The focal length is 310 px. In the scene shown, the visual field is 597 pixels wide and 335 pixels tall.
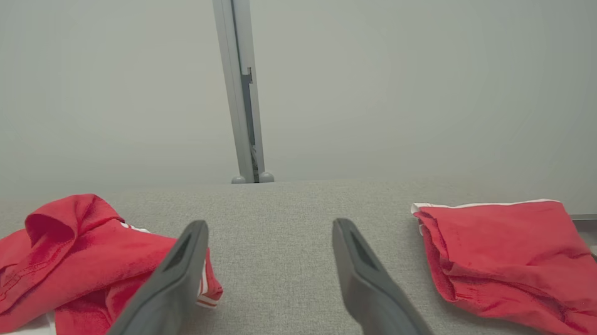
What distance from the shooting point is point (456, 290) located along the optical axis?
25.4cm

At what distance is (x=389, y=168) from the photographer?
2.676 ft

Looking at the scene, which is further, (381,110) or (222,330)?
(381,110)

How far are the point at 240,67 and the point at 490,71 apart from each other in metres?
0.543

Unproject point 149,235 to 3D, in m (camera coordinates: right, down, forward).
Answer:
(-0.121, 0.055, 0.236)

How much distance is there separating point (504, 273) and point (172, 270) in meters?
0.275

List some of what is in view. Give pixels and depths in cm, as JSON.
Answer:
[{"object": "garment", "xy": [52, 264], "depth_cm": 23.4}]

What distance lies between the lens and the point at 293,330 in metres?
0.243

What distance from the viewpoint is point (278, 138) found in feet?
2.544

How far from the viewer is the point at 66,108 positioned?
0.702 meters

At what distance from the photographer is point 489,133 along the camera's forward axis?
2.573ft

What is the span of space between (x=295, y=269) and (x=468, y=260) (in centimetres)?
15.4

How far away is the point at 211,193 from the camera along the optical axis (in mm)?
470

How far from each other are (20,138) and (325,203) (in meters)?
0.811

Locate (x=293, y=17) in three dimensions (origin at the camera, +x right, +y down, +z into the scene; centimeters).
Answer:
(-1.4, -30.6, 66.7)

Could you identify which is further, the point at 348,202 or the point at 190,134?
the point at 190,134

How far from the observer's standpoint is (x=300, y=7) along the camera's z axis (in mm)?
660

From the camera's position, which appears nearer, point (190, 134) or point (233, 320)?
point (233, 320)
